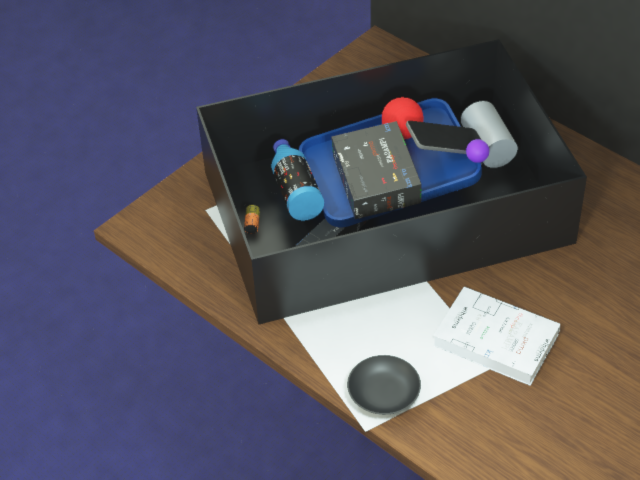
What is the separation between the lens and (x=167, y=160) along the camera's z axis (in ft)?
12.868

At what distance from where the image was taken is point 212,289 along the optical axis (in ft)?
7.708

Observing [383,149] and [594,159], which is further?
[594,159]

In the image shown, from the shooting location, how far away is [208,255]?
240.6cm

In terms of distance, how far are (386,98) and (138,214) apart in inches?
20.77

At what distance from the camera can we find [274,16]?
4.377 meters

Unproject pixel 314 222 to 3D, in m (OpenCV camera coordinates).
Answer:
(-0.010, -0.033, 2.449)

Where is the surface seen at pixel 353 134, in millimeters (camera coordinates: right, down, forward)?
(61, -192, 2391)

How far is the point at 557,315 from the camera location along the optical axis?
2.282m

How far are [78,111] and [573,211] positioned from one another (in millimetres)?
2158

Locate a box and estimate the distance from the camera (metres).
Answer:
(376, 170), 2.341 metres

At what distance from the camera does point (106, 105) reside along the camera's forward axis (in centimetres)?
410.1

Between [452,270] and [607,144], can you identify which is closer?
[452,270]

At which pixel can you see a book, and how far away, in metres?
(496,335), 2.220 metres

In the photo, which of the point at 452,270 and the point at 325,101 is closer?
the point at 452,270

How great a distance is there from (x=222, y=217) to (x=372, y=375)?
1.478 ft

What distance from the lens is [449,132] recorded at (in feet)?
7.998

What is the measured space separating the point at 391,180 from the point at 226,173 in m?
0.379

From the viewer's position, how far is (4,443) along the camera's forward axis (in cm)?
325.2
